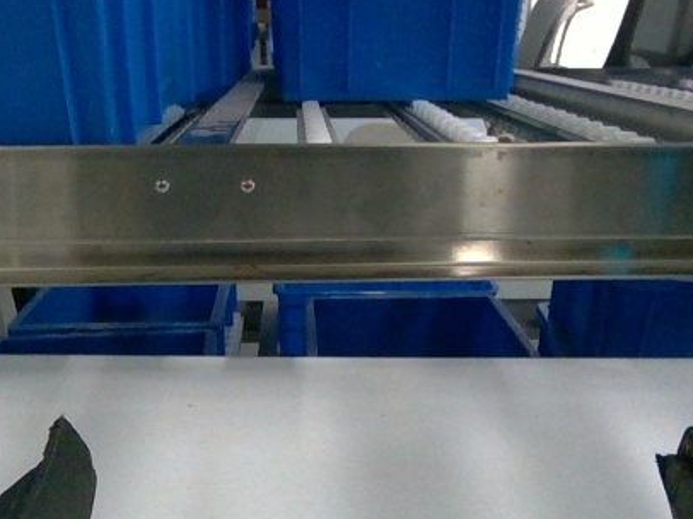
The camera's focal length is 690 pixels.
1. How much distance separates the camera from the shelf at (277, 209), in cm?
Roughly 48.4 centimetres.
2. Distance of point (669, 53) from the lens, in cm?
Depth: 227.1 centimetres.
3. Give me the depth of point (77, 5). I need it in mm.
About 437 millimetres from the camera.
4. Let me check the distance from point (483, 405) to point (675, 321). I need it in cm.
Estimated: 43.5 centimetres.
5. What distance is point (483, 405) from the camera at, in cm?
I'd estimate 52.1 centimetres.
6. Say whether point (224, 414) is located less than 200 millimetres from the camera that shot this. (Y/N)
N
